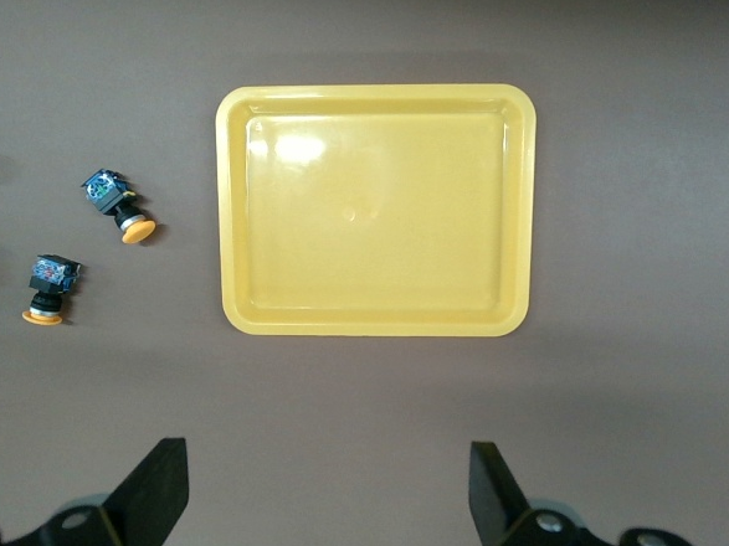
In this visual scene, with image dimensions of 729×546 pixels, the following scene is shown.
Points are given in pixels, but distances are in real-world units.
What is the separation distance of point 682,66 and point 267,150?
0.46 meters

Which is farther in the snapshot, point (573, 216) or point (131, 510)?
point (573, 216)

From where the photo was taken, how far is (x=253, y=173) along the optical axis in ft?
1.77

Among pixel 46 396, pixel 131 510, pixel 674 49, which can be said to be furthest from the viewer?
pixel 46 396

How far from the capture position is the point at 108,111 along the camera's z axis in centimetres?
53.8

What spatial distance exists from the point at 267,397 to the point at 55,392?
0.862ft

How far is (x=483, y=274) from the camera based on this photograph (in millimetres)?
545

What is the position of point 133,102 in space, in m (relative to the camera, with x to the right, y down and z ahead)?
(-0.258, -0.191, 0.536)

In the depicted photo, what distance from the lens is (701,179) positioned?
521 mm

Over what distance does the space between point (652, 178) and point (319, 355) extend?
42.1cm

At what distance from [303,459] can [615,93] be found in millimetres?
546

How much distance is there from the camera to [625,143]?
520 millimetres

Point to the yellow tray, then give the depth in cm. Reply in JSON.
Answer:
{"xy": [376, 211], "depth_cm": 54.0}

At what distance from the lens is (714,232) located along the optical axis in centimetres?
52.7

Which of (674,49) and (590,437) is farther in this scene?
(590,437)

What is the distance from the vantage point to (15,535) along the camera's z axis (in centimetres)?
60.4

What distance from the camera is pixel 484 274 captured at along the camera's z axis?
0.55 m

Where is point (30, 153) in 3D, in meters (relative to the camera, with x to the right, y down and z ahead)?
(-0.383, -0.137, 0.547)
